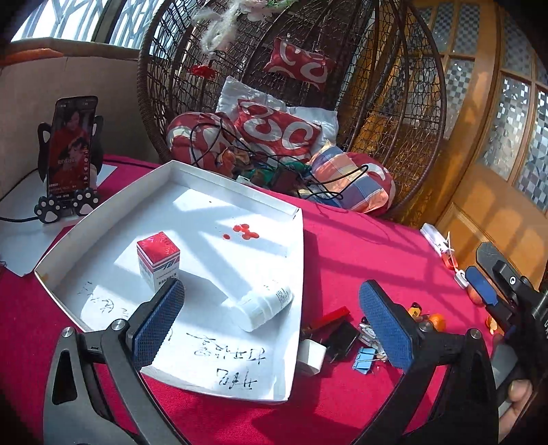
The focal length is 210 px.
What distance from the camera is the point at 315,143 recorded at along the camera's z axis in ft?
2.81

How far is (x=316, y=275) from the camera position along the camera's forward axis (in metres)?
0.30

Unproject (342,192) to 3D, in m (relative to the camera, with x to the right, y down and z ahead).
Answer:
(0.213, -0.094, 0.601)

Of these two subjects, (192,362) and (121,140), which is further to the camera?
(121,140)

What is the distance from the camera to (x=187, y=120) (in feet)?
1.41

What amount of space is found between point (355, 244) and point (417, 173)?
17.94 inches

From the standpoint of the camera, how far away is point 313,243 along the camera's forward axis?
1.190ft

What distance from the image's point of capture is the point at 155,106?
41.0 cm

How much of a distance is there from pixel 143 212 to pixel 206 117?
333mm

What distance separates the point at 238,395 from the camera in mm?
135

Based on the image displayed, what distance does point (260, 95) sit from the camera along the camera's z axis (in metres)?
0.83

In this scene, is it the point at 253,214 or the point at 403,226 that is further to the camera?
the point at 403,226

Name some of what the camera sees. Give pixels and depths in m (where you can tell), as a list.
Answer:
- paw-shaped stand (48, 210)
- red-and-white small box (158, 262): 0.163 m
- white bottle (264, 305): 0.188 m
- wicker hanging chair (291, 86): 0.892 m
- white shallow tray (295, 260): 0.269 m

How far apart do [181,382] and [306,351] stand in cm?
11.7

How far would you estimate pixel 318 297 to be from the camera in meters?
0.27

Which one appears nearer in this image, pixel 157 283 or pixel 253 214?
pixel 157 283

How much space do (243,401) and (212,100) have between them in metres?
0.92

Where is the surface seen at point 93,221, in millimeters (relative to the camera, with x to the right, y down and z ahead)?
(-207, -2, 181)
